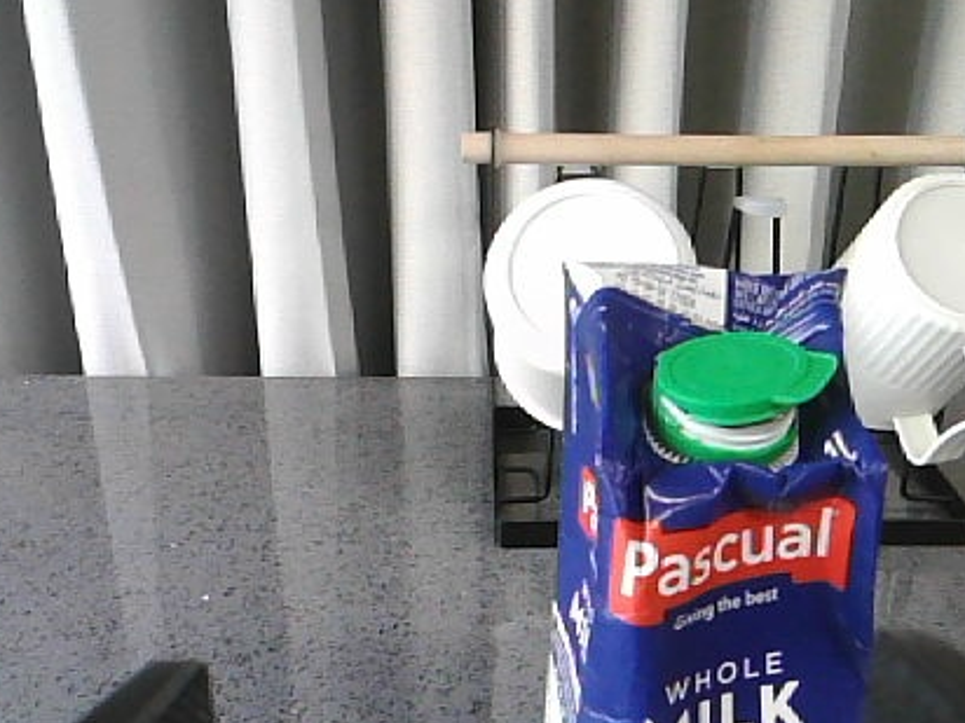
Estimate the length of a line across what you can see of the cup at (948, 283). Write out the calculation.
True span ~ 11.6 cm
Opposite edges: (941, 173), (960, 454)
Apparent span = sqrt((960 - 941)**2 + (454 - 173)**2) = 282 px
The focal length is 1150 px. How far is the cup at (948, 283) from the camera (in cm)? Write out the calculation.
Distance = focal length * true span / apparent span = 1150 * 11.6 / 282 = 47.3 cm
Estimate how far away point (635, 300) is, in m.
0.243
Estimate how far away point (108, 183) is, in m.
0.638
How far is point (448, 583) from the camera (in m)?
0.502
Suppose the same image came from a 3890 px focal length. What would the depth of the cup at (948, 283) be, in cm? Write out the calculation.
Distance = focal length * true span / apparent span = 3890 * 11.6 / 282 = 160.0 cm
